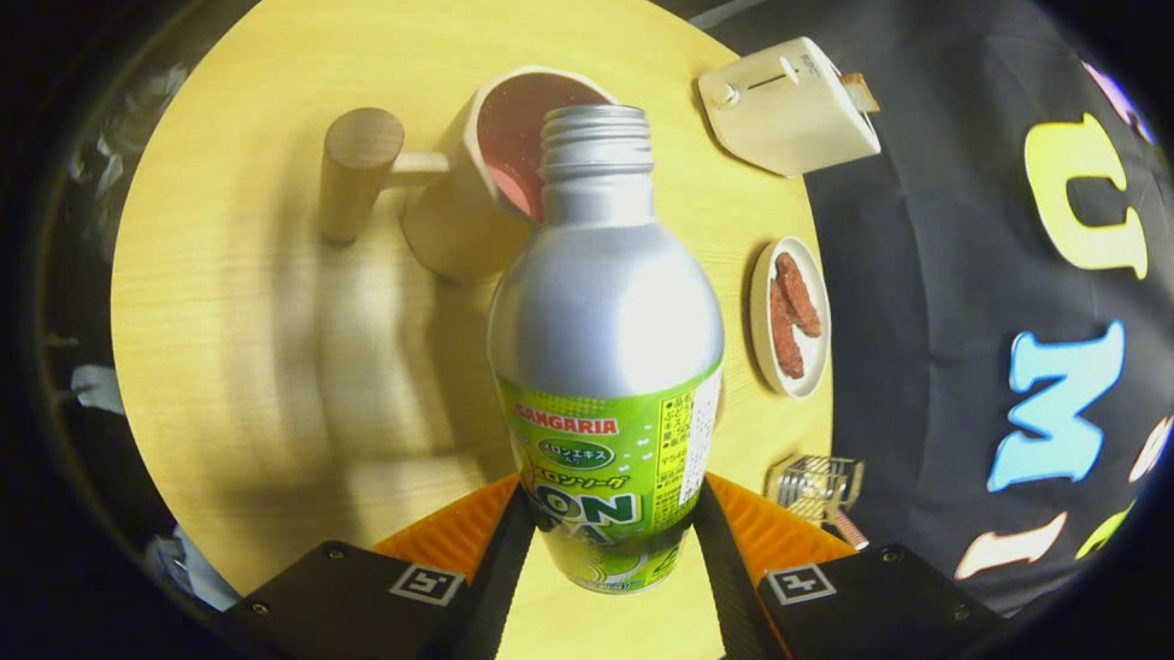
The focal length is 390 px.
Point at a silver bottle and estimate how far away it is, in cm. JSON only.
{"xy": [606, 312], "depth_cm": 8.0}
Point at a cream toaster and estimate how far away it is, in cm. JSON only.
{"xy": [786, 107], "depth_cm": 33.3}
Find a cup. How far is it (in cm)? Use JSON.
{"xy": [491, 180], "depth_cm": 13.3}
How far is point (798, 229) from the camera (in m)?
0.523
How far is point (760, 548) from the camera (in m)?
0.088
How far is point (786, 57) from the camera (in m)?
0.302
